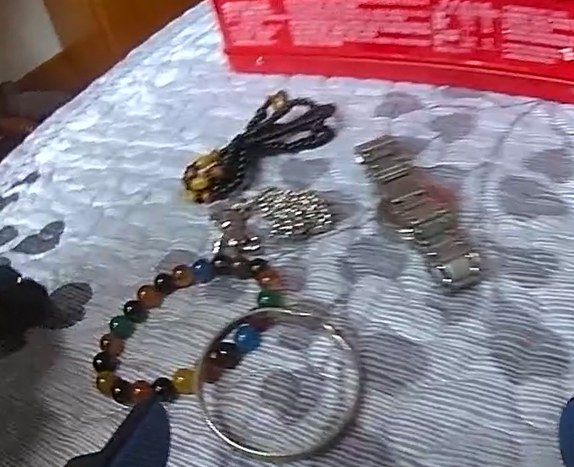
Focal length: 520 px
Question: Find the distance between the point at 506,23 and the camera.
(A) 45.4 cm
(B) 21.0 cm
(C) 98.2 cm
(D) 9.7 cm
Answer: (B)

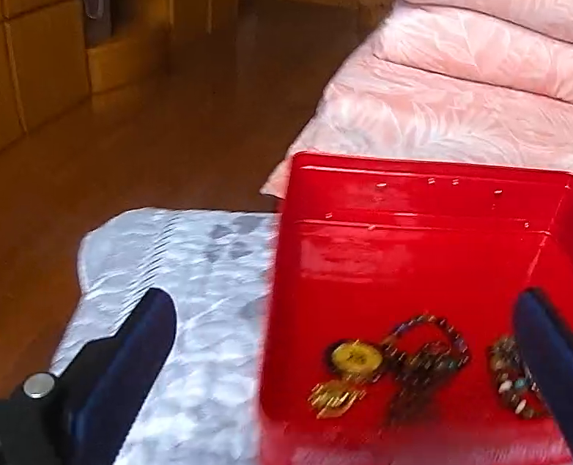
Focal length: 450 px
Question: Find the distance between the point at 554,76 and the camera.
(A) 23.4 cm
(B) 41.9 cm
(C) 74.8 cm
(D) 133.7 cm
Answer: (C)

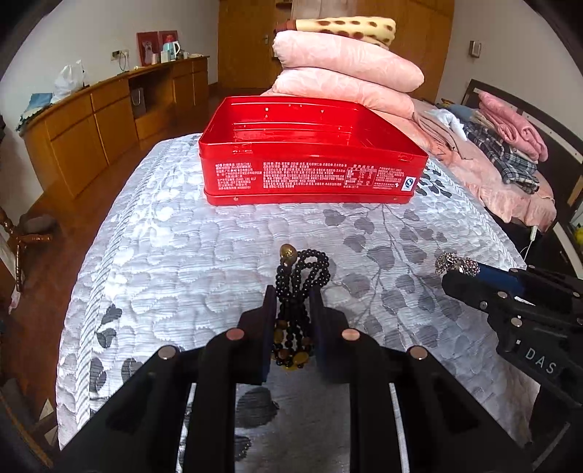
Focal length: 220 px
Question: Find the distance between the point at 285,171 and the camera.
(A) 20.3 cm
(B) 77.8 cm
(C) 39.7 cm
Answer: (A)

